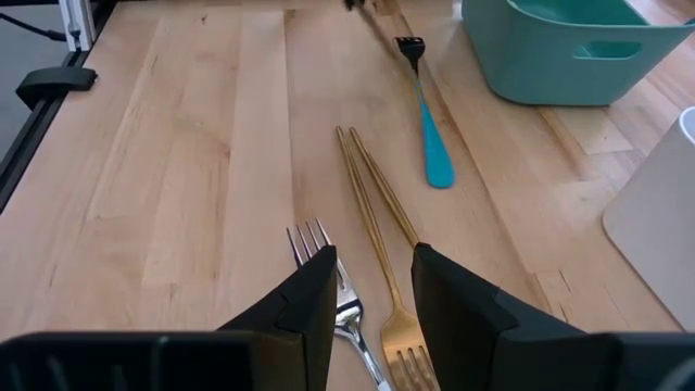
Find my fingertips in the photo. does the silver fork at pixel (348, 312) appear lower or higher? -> lower
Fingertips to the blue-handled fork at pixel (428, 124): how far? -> 0.207 m
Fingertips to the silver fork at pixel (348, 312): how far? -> 0.097 m
